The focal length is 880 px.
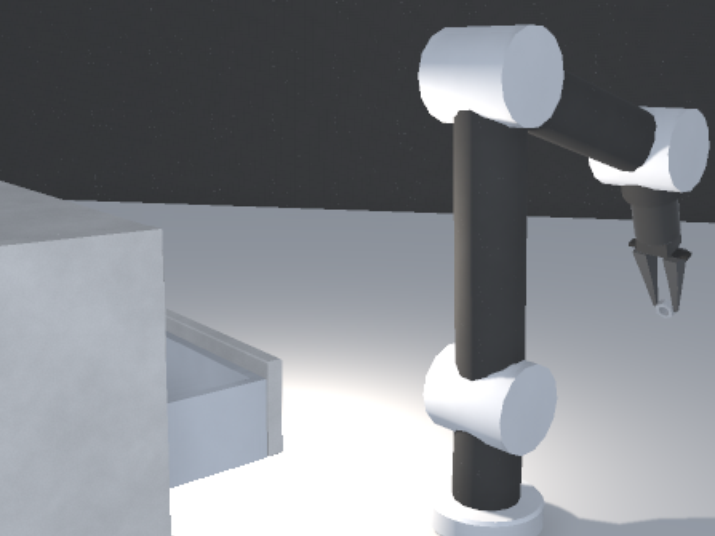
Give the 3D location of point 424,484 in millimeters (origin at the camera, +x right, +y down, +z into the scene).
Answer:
(92, 293, 1197)

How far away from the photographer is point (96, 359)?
50.4 centimetres

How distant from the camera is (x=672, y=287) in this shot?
128.1 centimetres

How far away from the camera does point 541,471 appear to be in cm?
123.6

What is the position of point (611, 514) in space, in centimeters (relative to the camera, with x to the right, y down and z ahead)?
(32.4, 31.3, 111.5)

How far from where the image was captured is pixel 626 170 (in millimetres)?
1140

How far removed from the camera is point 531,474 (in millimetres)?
1226

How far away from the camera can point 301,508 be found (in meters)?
1.13

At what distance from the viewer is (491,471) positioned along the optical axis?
3.412ft

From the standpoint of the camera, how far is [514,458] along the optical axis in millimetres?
1048

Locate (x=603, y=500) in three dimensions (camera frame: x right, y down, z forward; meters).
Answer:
(0.324, 0.305, 1.152)

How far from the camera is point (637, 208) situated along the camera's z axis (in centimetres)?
120.5
